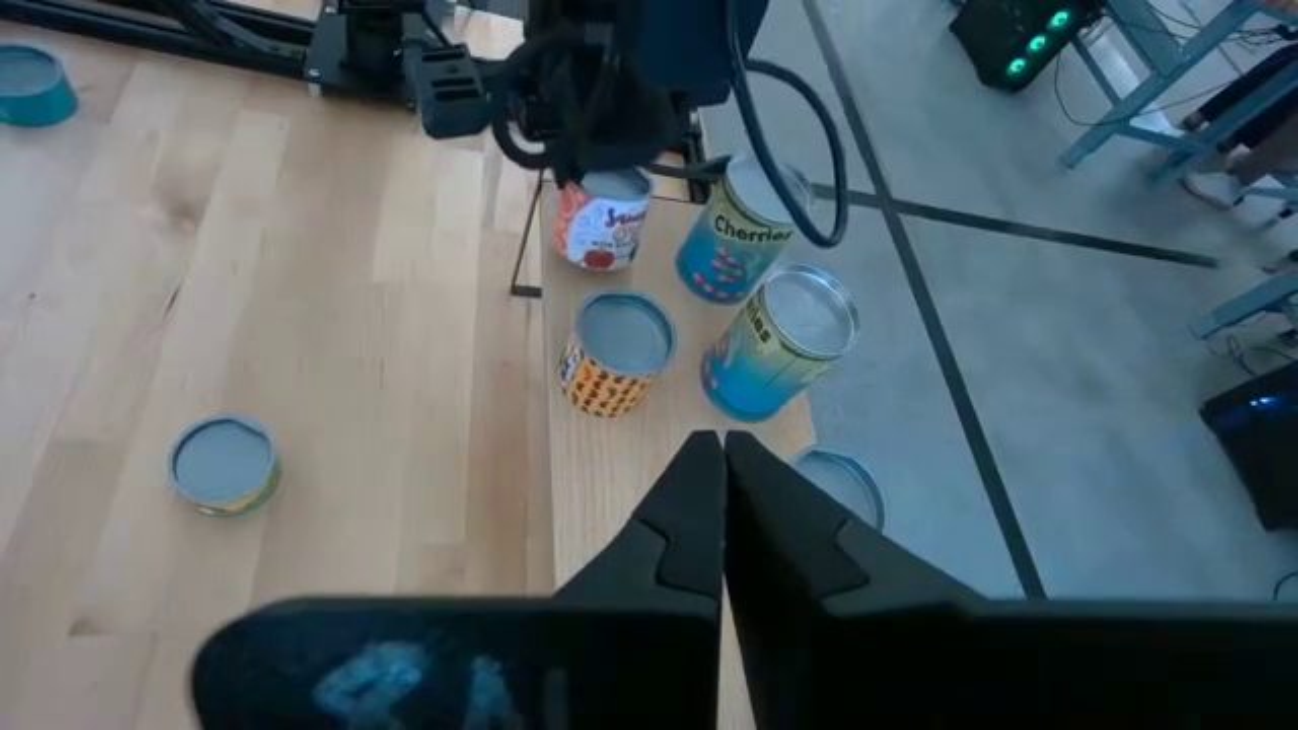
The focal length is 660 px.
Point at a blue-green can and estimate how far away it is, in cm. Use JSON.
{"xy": [781, 339], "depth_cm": 39.4}
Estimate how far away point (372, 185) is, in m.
0.65
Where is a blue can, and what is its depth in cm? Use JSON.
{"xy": [733, 240], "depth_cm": 46.3}
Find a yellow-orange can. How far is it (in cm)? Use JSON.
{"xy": [615, 349], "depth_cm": 39.9}
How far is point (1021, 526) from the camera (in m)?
1.82
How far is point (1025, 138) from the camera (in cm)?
303.0
